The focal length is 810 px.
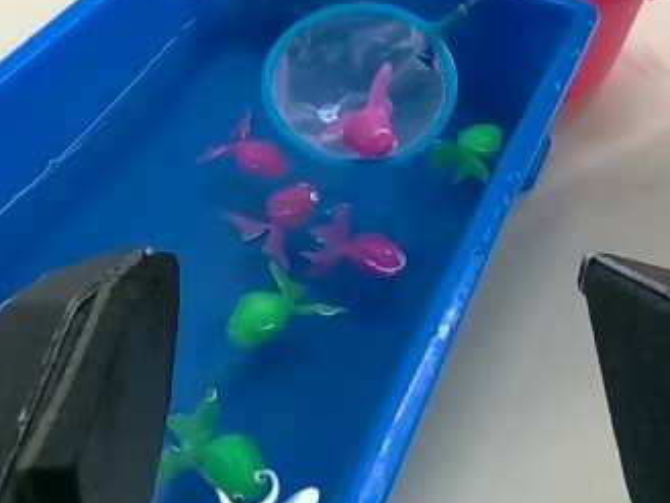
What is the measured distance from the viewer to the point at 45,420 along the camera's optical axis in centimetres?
6.1

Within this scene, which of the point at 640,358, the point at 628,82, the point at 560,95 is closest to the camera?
the point at 640,358

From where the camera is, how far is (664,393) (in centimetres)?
7.8

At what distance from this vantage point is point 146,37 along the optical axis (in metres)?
0.37

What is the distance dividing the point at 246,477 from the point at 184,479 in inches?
0.81

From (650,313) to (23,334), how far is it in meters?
0.06

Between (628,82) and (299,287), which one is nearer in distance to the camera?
(299,287)

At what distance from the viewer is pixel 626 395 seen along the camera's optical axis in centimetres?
8.8

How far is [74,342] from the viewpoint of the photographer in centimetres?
6.9

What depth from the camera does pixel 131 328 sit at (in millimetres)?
76

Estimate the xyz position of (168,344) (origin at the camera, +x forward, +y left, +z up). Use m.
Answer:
(0.093, 0.019, -0.011)

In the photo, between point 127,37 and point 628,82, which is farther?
point 628,82

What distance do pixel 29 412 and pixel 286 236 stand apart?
0.891 feet

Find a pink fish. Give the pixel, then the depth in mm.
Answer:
[370, 123], 288 mm

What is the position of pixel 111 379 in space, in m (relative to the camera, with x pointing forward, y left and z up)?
(0.068, 0.019, -0.011)

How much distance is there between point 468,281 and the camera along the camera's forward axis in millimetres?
248

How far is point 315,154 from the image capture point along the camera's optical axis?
0.29 m
